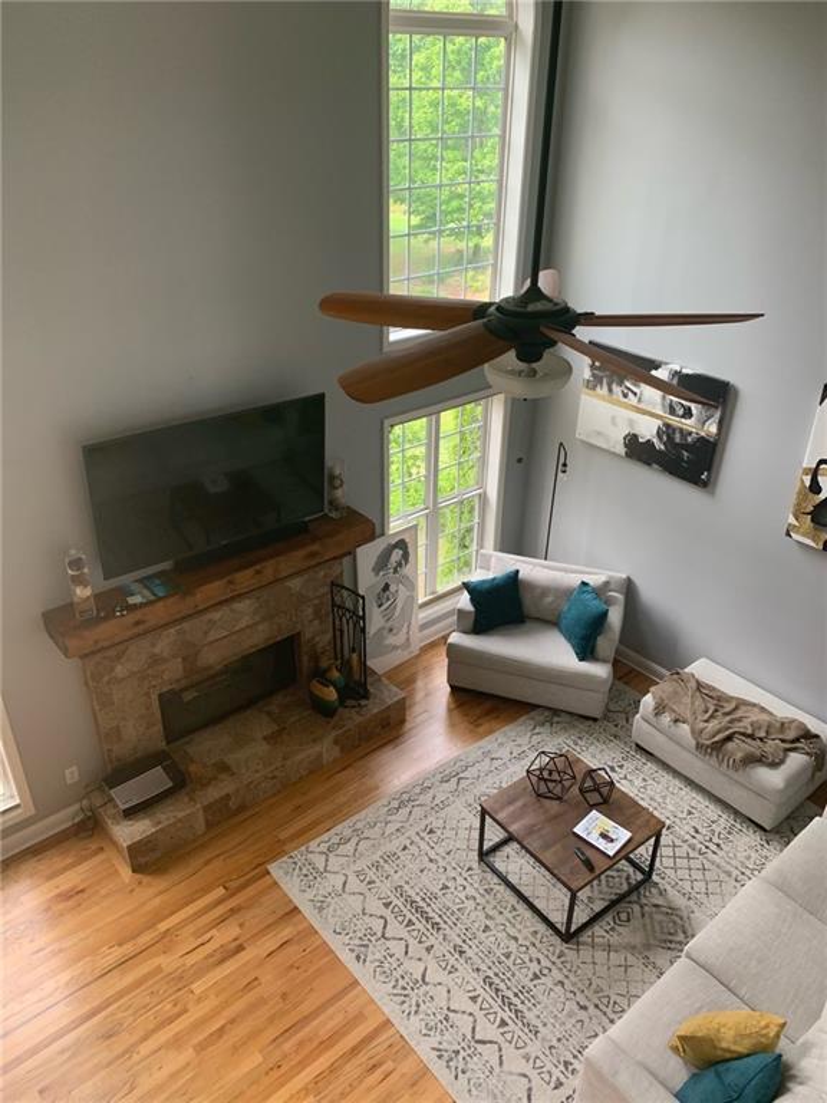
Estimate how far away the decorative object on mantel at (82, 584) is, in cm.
441.0
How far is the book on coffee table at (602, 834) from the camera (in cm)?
444.1
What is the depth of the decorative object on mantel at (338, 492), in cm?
547.7
